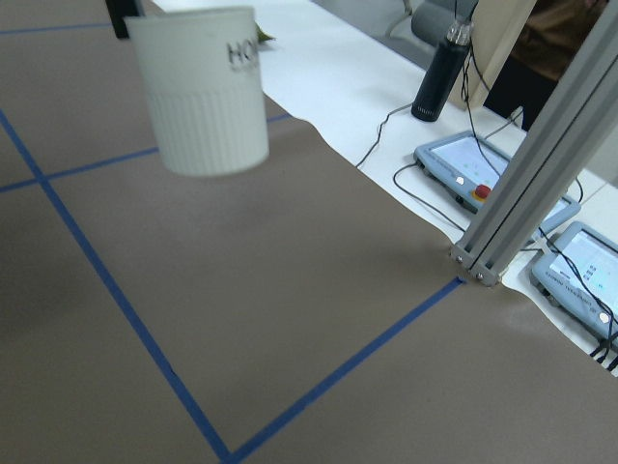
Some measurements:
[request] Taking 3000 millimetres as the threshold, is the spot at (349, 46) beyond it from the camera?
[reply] No
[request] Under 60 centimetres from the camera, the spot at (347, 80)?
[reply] No
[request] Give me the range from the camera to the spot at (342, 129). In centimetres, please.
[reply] Approximately 89.0 centimetres.
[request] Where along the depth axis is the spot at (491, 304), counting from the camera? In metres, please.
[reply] 0.534 metres, roughly.
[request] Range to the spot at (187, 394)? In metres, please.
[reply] Roughly 0.389 metres from the viewpoint.
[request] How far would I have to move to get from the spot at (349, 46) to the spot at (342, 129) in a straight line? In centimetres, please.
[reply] The distance is about 37.2 centimetres.
